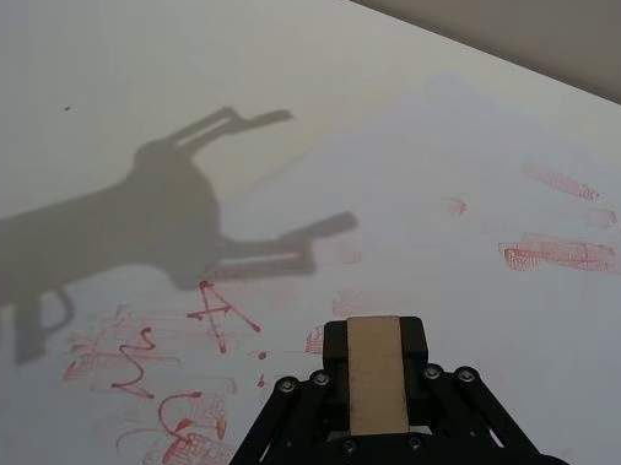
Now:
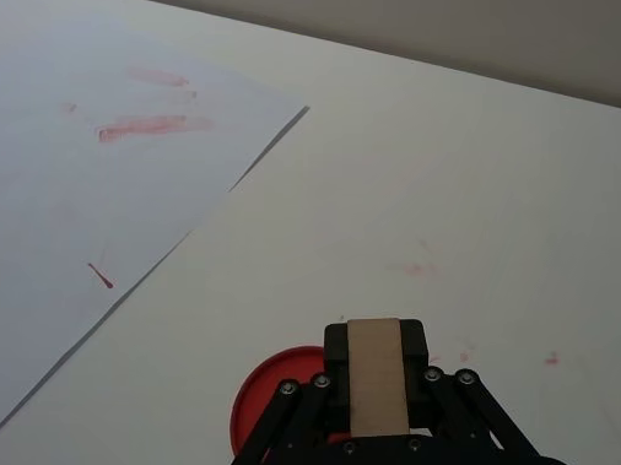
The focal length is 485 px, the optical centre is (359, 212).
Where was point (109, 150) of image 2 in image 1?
[512, 273]
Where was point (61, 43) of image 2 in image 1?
[434, 102]
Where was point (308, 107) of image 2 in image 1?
out of view
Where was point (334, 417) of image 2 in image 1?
on the gripper
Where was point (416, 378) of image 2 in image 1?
on the gripper
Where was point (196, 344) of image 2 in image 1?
out of view
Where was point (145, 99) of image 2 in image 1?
[548, 205]
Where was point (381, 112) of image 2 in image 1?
out of view
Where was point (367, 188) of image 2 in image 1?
out of view
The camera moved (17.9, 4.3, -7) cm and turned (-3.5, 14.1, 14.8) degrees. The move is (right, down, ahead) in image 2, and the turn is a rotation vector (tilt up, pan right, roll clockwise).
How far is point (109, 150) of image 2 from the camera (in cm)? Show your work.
Match in image 1: (512, 273)
Lens distortion: small
With the camera's turn undone = (512, 273) rotated by (3.5, -14.1, -14.8) degrees = (395, 217)
Parallax in x = 395 - 109 = 286 px
Pixels from centre = 395 - 359 = 36 px
Depth = (focal length * move right - pixels from centre * move ahead) / parallax = (485 * 17.9 - 36 * (-7)) / 286 = (8681.5 - (-252)) / 286 = 8933.5 / 286 = 31.2 cm
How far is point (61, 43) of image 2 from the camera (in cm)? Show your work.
Match in image 1: (434, 102)
Lens distortion: small
With the camera's turn undone = (434, 102) rotated by (3.5, -14.1, -14.8) degrees = (280, 70)
Parallax in x = 280 - 61 = 219 px
Pixels from centre = 280 - 359 = -79 px
Depth = (focal length * move right - pixels from centre * move ahead) / parallax = (485 * 17.9 - (-79) * (-7)) / 219 = (8681.5 - 553) / 219 = 8128.5 / 219 = 37.1 cm
